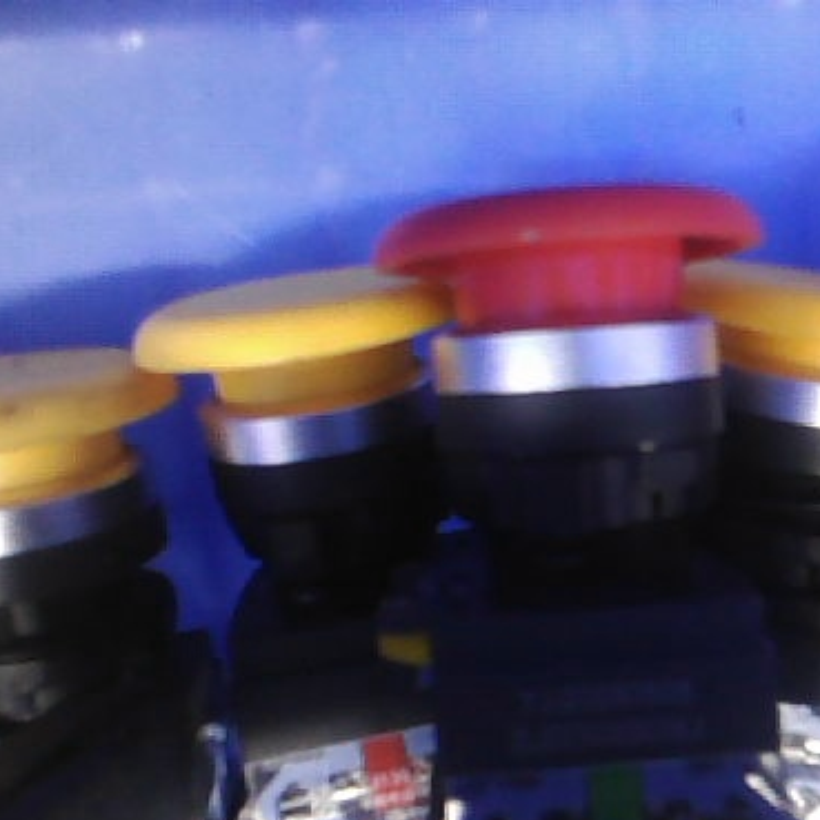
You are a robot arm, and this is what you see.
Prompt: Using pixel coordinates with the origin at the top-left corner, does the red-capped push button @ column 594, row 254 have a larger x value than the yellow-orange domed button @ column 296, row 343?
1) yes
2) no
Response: 1

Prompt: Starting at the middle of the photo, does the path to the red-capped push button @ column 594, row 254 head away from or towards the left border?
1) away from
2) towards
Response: 1

